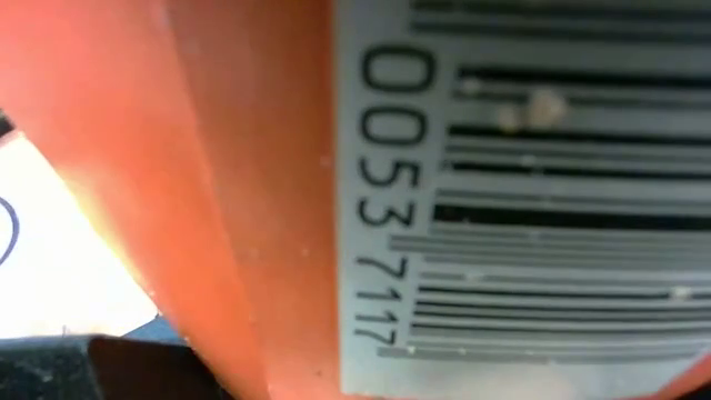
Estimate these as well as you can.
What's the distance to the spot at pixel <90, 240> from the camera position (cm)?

approximately 33.6 centimeters

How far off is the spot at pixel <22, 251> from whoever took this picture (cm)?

approximately 31.4 centimeters

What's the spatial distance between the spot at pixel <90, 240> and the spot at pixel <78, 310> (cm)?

approximately 7.2 centimeters

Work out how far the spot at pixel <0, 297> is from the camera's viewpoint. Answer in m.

approximately 0.286 meters

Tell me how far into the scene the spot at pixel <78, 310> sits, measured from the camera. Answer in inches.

approximately 11.5 inches

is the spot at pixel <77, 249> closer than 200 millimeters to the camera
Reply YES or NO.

NO

